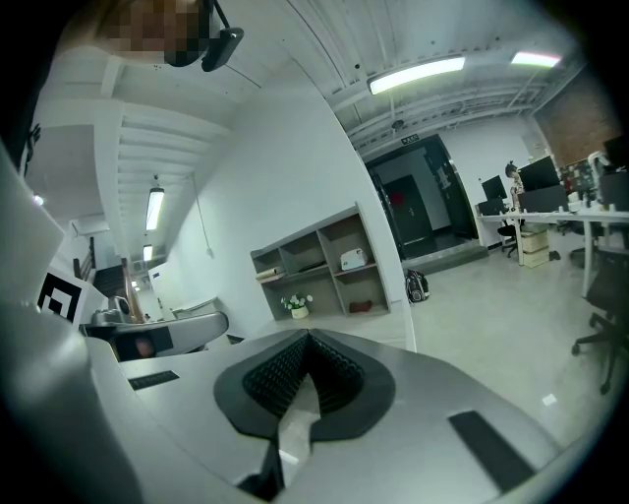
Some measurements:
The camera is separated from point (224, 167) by 130 cm.
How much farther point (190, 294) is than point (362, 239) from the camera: 165 cm.
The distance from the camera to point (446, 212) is 293 cm.
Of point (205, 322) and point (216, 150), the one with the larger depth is point (216, 150).
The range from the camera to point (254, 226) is 121 cm.
